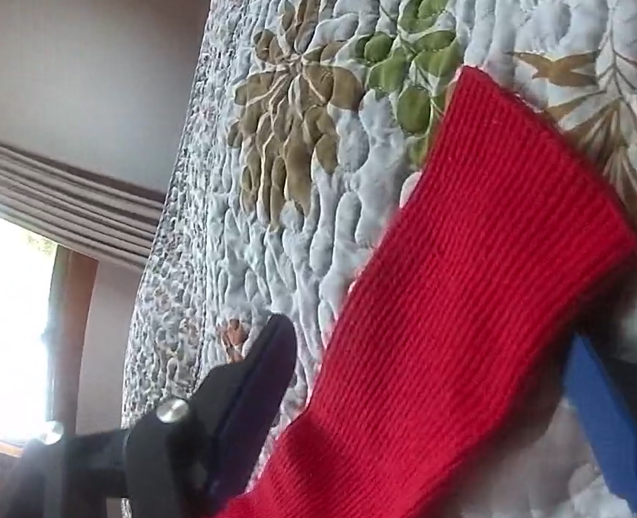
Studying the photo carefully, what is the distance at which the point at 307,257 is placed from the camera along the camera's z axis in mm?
198

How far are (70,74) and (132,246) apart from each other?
74.7 centimetres

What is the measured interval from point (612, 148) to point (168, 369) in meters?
0.407

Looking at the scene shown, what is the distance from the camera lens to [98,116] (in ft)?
5.436

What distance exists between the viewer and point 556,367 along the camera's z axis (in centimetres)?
9.1

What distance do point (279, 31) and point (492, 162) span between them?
0.169 meters

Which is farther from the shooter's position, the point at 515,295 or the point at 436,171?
the point at 436,171

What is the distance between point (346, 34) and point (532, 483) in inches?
6.84

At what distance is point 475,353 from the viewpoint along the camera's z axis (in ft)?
0.344

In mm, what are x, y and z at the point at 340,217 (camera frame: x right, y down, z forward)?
(8, -16, 175)

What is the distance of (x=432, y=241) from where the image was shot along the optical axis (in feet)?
0.390

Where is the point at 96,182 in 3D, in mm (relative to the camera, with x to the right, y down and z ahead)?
(-907, -270, 1665)

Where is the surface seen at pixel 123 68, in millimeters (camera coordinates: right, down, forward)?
(-852, -740, 1660)

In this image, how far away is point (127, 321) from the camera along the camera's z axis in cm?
199.8

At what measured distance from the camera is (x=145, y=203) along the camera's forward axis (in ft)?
5.784

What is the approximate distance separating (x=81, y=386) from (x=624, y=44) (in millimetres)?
2394

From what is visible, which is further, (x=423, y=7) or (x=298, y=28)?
(x=298, y=28)

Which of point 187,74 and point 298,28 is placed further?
point 187,74

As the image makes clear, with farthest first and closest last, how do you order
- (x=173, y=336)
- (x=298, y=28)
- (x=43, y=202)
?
(x=43, y=202) → (x=173, y=336) → (x=298, y=28)

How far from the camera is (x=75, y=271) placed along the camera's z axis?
6.101 ft

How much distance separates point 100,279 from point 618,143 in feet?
6.972

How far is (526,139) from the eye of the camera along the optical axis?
0.301 ft

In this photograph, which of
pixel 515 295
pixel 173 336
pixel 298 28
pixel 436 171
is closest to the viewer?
pixel 515 295
